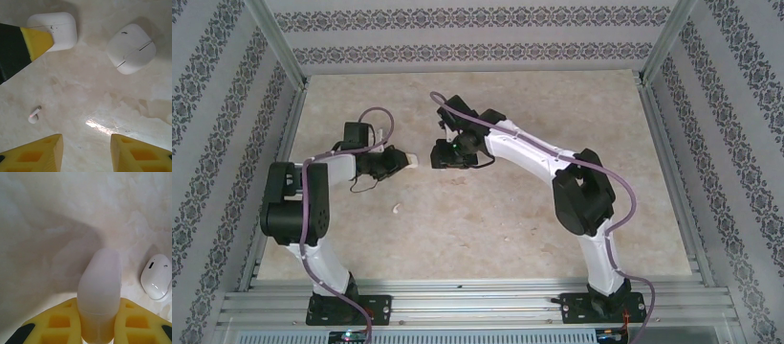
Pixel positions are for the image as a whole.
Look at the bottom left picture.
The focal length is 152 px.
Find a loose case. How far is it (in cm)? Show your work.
Location: (158, 276)
Endpoints: (148, 296), (168, 259)
Span in the image = √((168 - 148)² + (296 - 259)²) = 42 px
Physical span ≈ 4.5 cm
Distance from the camera = focal length × physical span / span in the image = 152 × 4.5 / 42 = 16.3 cm
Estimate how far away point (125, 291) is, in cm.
15.0
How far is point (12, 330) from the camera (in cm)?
8.7
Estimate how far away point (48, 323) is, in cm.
6.5
